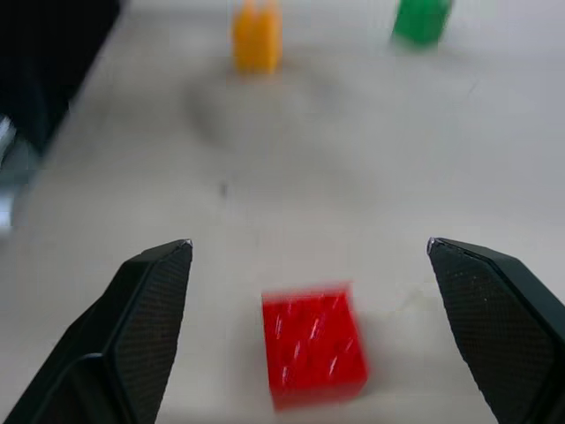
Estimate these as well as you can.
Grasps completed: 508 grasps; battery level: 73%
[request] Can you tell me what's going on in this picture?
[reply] Two dark gripper fingers reach in from the lower left and right, with a shiny red block between them in the view. Farther back, an orange-yellow object and a green one sit near the top of the frame. The picture is rather blurry, and there is a dark area at the upper left.
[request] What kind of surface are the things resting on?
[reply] A plain, pale grayish surface
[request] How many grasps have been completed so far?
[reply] So far, 508 grasps have been completed.
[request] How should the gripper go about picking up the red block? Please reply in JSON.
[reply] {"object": "red block", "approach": "center the block between the two fingers", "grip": "close gently on opposite sides", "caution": "avoid pushing it along the surface before the grip is firm"}
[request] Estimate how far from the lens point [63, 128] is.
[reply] 226 mm
